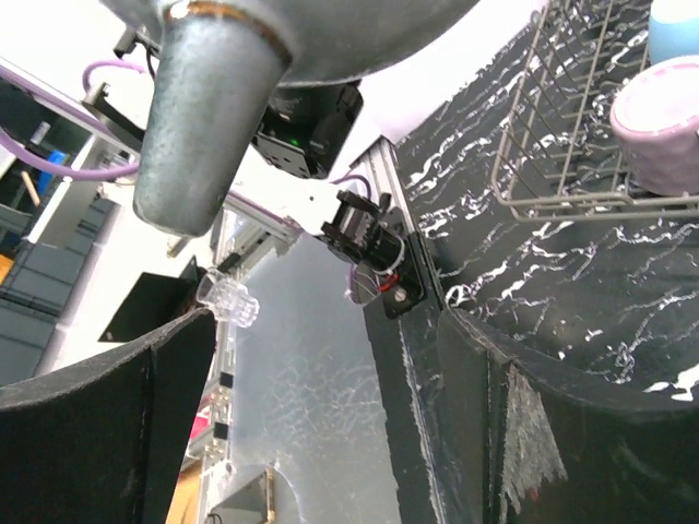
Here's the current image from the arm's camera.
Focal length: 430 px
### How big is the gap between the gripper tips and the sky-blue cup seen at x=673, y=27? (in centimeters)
Around 40.4 cm.

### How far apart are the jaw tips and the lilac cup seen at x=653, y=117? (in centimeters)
Around 34.9 cm.

